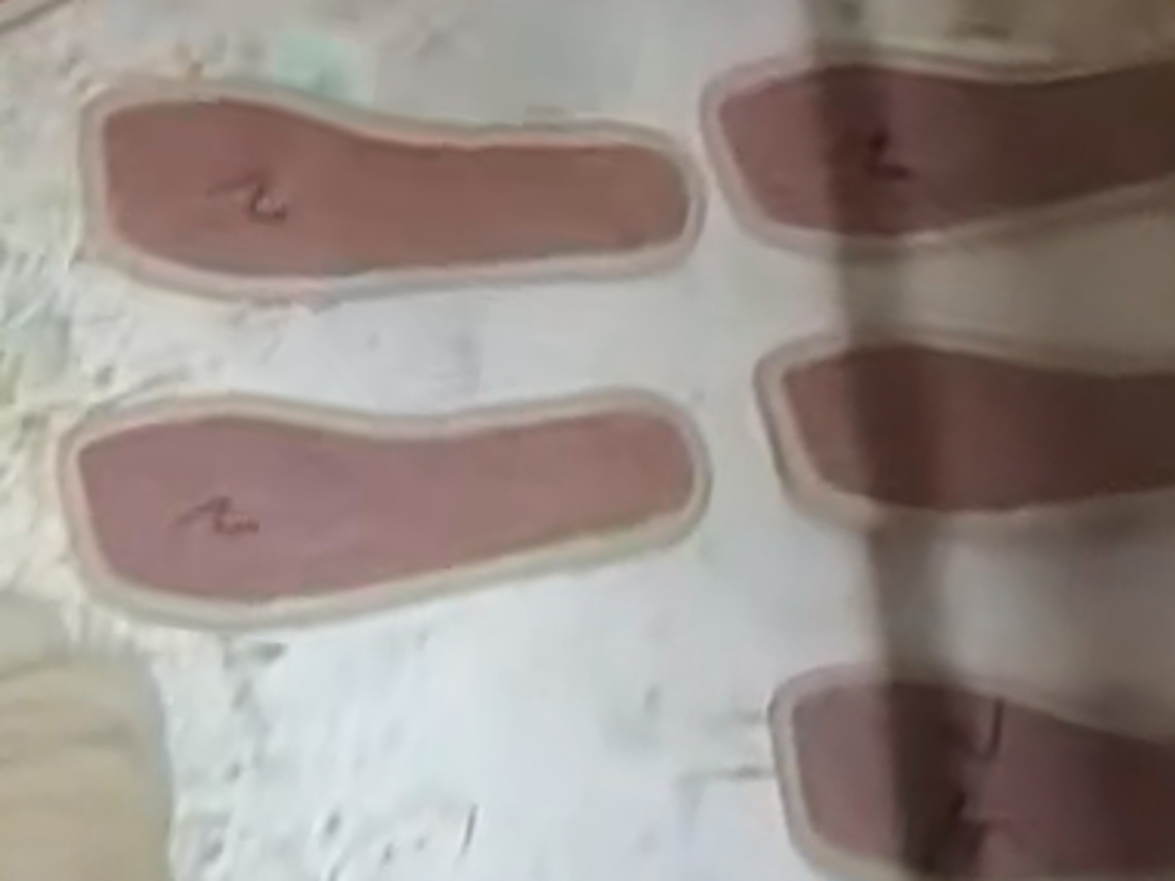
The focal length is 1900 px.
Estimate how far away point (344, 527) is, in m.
0.59
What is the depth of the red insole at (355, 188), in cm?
62.5
